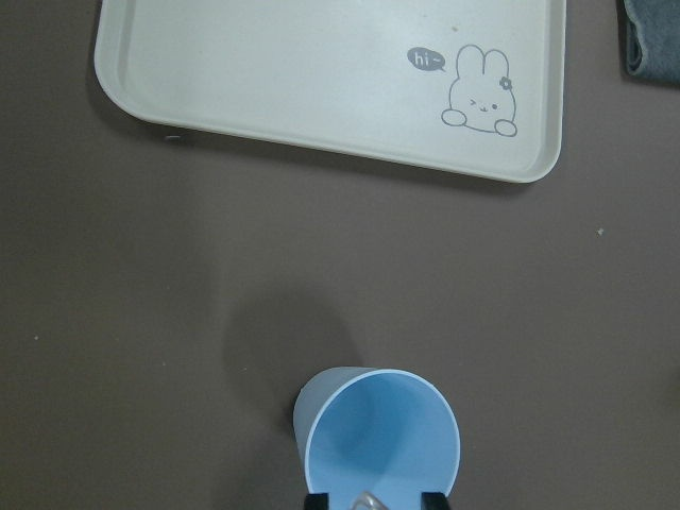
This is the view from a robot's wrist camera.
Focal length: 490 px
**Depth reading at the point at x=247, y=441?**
~0.291m

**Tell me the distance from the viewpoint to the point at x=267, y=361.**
~0.297m

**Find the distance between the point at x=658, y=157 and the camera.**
~0.392m

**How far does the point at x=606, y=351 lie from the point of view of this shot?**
~0.364m

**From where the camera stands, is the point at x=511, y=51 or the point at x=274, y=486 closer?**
the point at x=274, y=486

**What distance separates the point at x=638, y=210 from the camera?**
~0.382m

